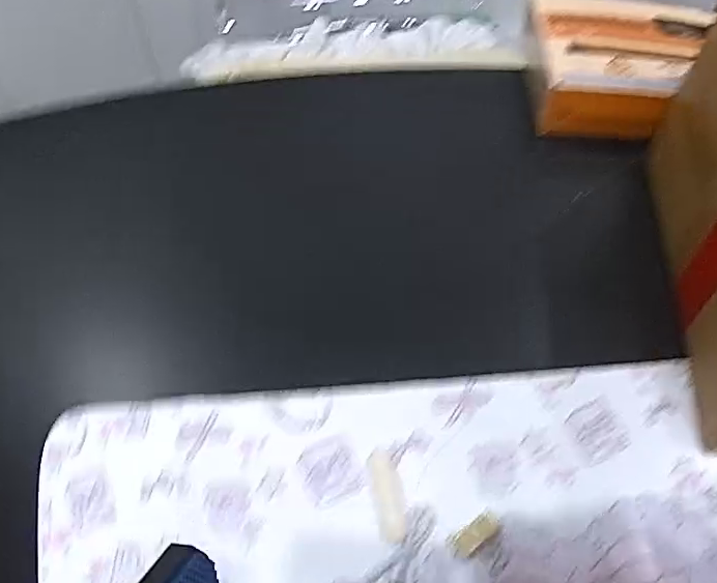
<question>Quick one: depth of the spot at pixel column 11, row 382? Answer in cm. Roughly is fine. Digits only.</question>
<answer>47</answer>
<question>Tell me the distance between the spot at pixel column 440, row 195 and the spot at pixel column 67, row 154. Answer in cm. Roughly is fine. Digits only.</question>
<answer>37</answer>
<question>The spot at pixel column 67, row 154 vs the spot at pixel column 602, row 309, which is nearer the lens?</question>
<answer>spot at pixel column 602, row 309</answer>
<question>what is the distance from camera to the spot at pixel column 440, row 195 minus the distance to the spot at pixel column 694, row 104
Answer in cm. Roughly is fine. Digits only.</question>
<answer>10</answer>
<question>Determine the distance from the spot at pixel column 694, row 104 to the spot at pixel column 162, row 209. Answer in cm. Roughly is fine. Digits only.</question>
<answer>45</answer>
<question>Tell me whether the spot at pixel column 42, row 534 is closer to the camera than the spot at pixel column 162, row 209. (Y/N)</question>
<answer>Y</answer>
